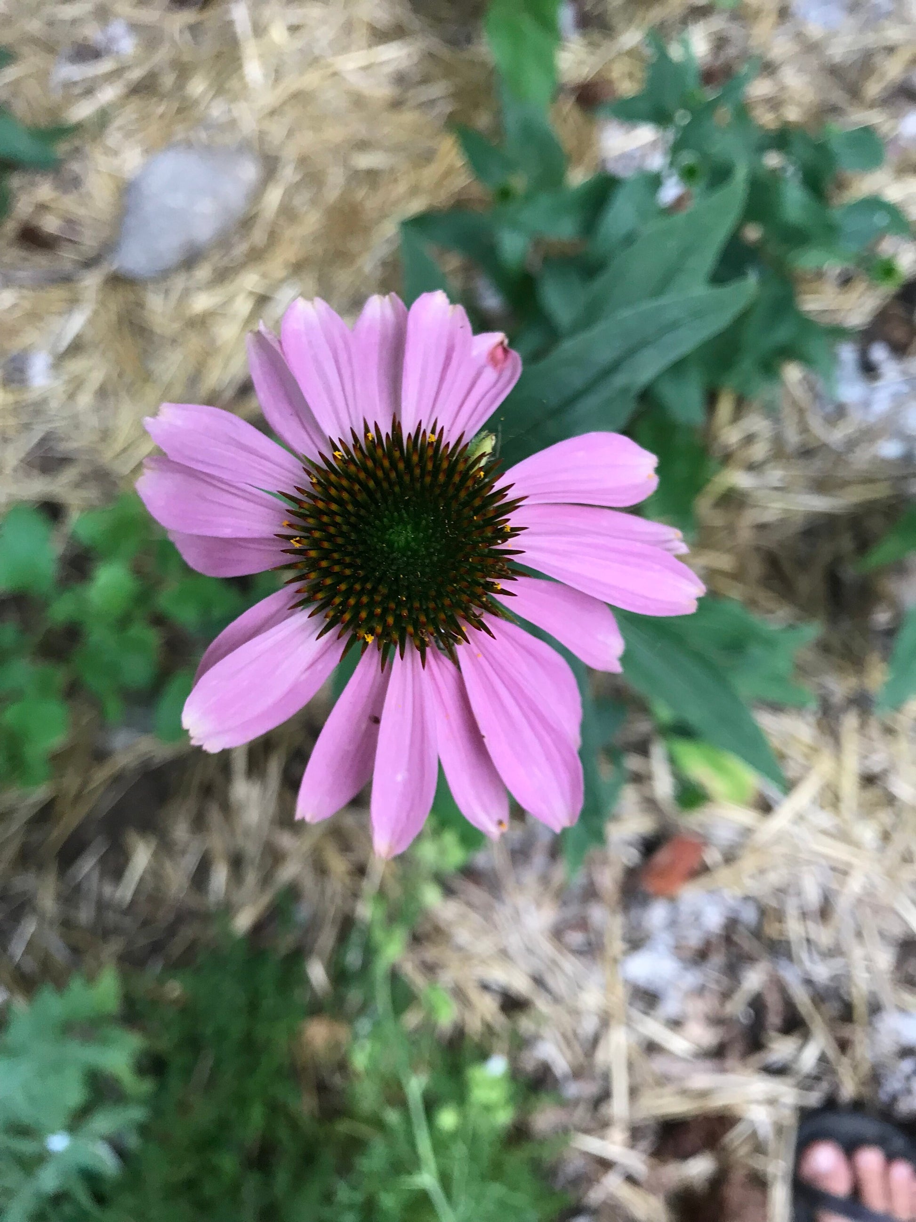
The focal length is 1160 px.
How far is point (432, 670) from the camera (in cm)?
19.3
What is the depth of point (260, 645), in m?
0.184
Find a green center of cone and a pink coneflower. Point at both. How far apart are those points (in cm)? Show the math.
Green center of cone: pixel (399, 539), depth ~ 18.6 cm
Pink coneflower: pixel (411, 567), depth ~ 18.6 cm
Gap across the image ~ 0.5 cm
Depth gap = 18.6 - 18.6 = 0.0 cm
Straight-line distance = sqrt(gap across the image**2 + depth gap**2) = sqrt(0.5**2 + 0.0**2) = 0.5 cm
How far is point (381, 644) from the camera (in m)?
0.190
